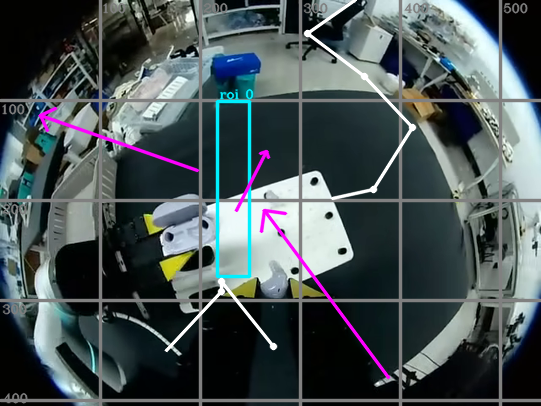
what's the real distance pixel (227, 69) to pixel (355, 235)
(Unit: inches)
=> approx 48.4 inches
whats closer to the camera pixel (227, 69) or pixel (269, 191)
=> Pixel (269, 191) is closer.
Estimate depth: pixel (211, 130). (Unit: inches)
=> About 12.7 inches.
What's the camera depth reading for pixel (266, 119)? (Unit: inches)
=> Estimated at 13.0 inches.
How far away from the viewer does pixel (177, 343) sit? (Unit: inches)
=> Roughly 8.9 inches.
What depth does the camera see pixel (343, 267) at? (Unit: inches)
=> I'd estimate 10.5 inches.
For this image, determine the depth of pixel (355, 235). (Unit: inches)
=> 11.0 inches or so.
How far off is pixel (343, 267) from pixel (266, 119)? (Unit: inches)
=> That's roughly 12.5 inches.
